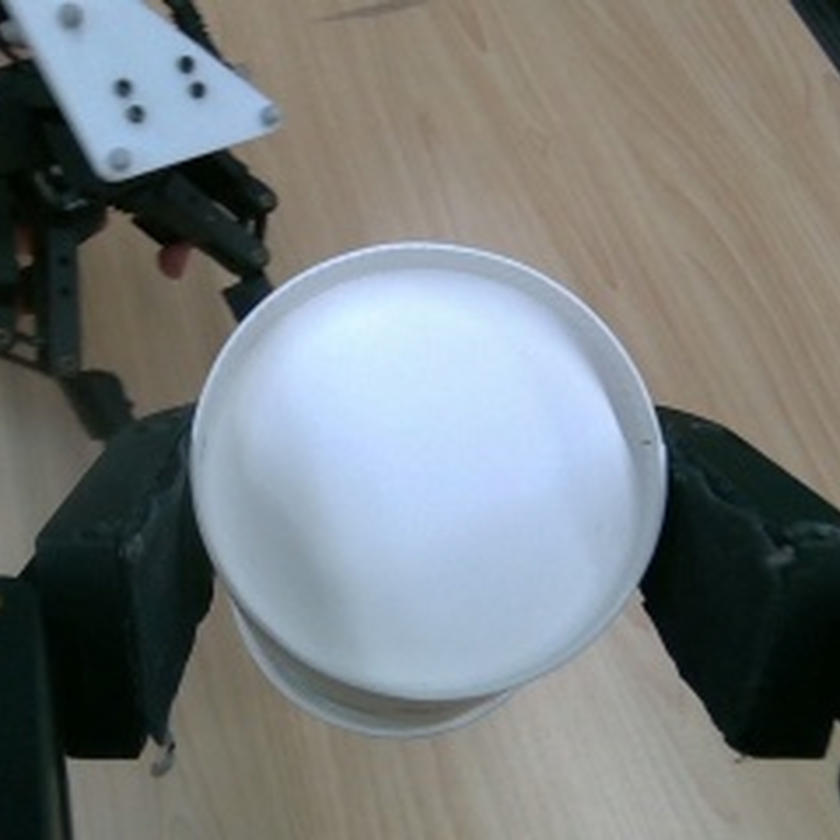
Q1. Does the white paper cup at (432, 453) measure wider than 0.07 m across? True or false?
A1. false

Q2. Give me the depth of the white paper cup at (432, 453). In meters, please. Reply in plain English.
A2. The distance between the lens and the white paper cup at (432, 453) is 0.090 m.

